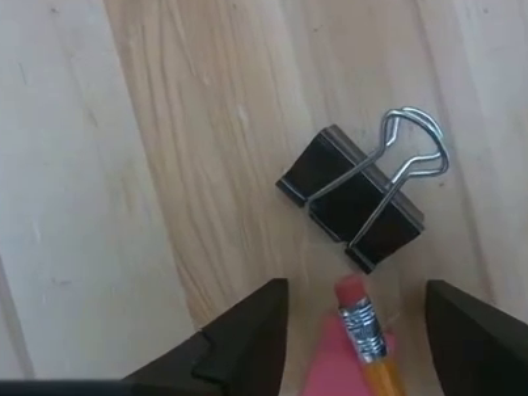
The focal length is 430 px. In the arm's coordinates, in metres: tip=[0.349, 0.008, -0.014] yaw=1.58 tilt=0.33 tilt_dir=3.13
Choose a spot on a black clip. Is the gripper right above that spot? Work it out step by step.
Black clip: pixel (355, 199)
Going straight down, the gripper lands at: (358, 293)
Error right in the picture ≈ -0.002 m
Error up in the picture ≈ 0.024 m
Picture right, in the arm's axes = (cos(yaw), sin(yaw)) = (cos(1.58), sin(1.58)) = (-0.009, 1.000)
Picture up, in the arm's axes = (-sin(yaw), cos(yaw)) = (-1.000, -0.009)
Move = error right × picture right + error up × picture up = -0.002 × (-0.009, 1.000) + 0.024 × (-1.000, -0.009) = (-0.024, -0.002) m
Target = tip + move = (0.349, 0.008) + (-0.024, -0.002) = (0.325, 0.006) m
Length of the move = √((-0.024)² + (-0.002)²) = 0.024 m
Lined up (within 0.02 m)? 0.024 ≥ 0.02, so no
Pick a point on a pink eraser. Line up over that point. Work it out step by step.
Pink eraser: pixel (319, 390)
Going straight down, the gripper lands at: (358, 293)
Error right in the picture ≈ -0.010 m
Error up in the picture ≈ -0.025 m
Picture right, in the arm's axes = (cos(yaw), sin(yaw)) = (cos(1.58), sin(1.58)) = (-0.009, 1.000)
Picture up, in the arm's axes = (-sin(yaw), cos(yaw)) = (-1.000, -0.009)
Move = error right × picture right + error up × picture up = -0.010 × (-0.009, 1.000) + (-0.025) × (-1.000, -0.009) = (0.025, -0.010) m
Target = tip + move = (0.349, 0.008) + (0.025, -0.010) = (0.374, -0.002) m
Length of the move = √(0.025² + (-0.010)²) = 0.027 m
Already lined up (within 0.02 m)? 0.027 ≥ 0.02, so no
